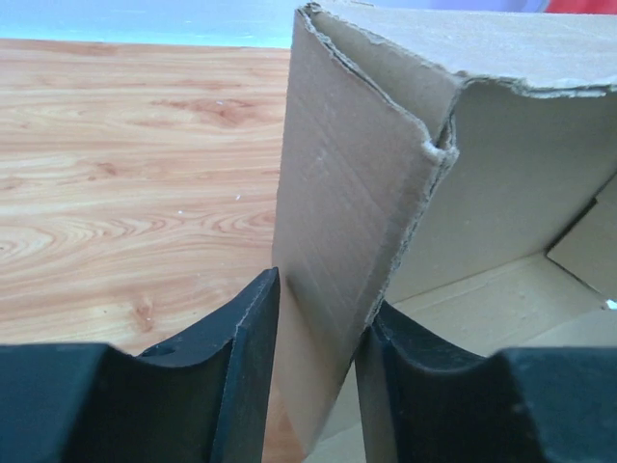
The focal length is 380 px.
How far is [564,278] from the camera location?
301mm

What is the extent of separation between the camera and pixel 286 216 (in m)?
0.140

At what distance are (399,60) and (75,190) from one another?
0.413 m

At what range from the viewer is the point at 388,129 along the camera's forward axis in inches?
2.96

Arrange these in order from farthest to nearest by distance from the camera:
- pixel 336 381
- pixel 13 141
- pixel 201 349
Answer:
pixel 13 141 → pixel 336 381 → pixel 201 349

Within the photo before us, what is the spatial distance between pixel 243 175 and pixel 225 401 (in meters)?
0.392

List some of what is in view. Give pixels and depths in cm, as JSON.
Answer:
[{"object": "box", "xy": [357, 174], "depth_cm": 8.9}]

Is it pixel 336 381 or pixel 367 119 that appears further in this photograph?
pixel 336 381

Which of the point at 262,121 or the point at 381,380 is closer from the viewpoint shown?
the point at 381,380

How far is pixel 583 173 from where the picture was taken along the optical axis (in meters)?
0.247

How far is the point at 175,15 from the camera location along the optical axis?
21.21 inches

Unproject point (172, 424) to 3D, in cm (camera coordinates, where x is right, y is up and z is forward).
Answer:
(-2.1, -2.7, 5.4)

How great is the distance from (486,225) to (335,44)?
18.5cm

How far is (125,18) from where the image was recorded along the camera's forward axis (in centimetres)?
52.6

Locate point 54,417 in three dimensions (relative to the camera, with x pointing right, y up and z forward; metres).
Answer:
(-0.022, -0.015, 0.031)

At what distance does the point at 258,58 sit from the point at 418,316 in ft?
1.589

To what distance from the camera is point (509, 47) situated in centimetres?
9.4

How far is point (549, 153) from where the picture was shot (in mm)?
212
